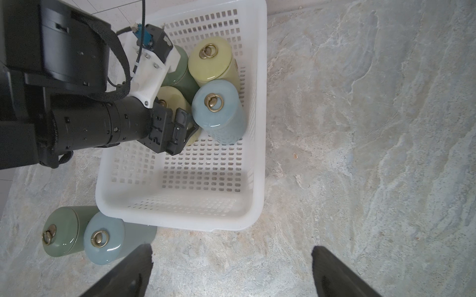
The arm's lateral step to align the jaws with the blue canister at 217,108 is 2.3 cm to the left.
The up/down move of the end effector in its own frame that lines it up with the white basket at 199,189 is 12.0 cm down.
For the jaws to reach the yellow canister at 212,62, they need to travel 3.4 cm to the left, 9.4 cm up and 24.7 cm forward.
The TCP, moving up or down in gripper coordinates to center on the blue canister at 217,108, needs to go 3.5 cm up.
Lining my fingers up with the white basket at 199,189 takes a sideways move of 6.7 cm to the left.
